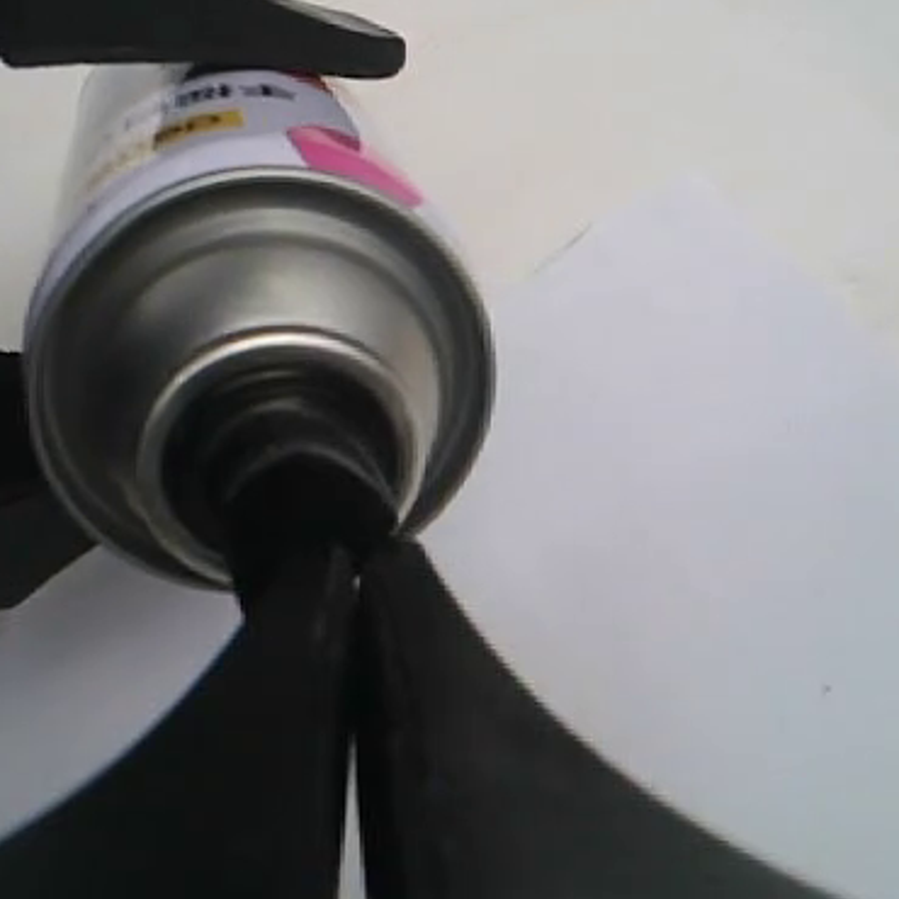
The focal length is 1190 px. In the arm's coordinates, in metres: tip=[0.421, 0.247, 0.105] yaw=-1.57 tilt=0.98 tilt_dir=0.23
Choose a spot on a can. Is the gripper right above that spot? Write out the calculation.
Can: pixel (239, 239)
Spot straight below the gripper: (537, 892)
Offset right in the picture ~ -0.008 m
Offset up in the picture ~ 0.046 m
Picture right, in the arm's axes = (cos(yaw), sin(yaw)) = (cos(-1.57), sin(-1.57)) = (0.001, -1.000)
Picture up, in the arm's axes = (-sin(yaw), cos(yaw)) = (1.000, 0.001)
Move = offset right * picture right + offset up * picture up = -0.008 * (0.001, -1.000) + 0.046 * (1.000, 0.001) = (0.046, 0.008) m
New position = tip + move = (0.421, 0.247) + (0.046, 0.008) = (0.467, 0.255) m
Distance to move = sqrt(0.046**2 + 0.008**2) = 0.047 m
Lined up (within 0.02 m)? 0.047 >= 0.02, so no
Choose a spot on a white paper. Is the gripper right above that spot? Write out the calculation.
White paper: pixel (737, 550)
Spot straight below the gripper: (537, 892)
Offset right in the picture ~ 0.043 m
Offset up in the picture ~ 0.059 m
Picture right, in the arm's axes = (cos(yaw), sin(yaw)) = (cos(-1.57), sin(-1.57)) = (0.001, -1.000)
Picture up, in the arm's axes = (-sin(yaw), cos(yaw)) = (1.000, 0.001)
Move = offset right * picture right + offset up * picture up = 0.043 * (0.001, -1.000) + 0.059 * (1.000, 0.001) = (0.059, -0.043) m
New position = tip + move = (0.421, 0.247) + (0.059, -0.043) = (0.480, 0.204) m
Distance to move = sqrt(0.059**2 + (-0.043)**2) = 0.073 m
Lined up (within 0.02 m)? 0.073 >= 0.02, so no
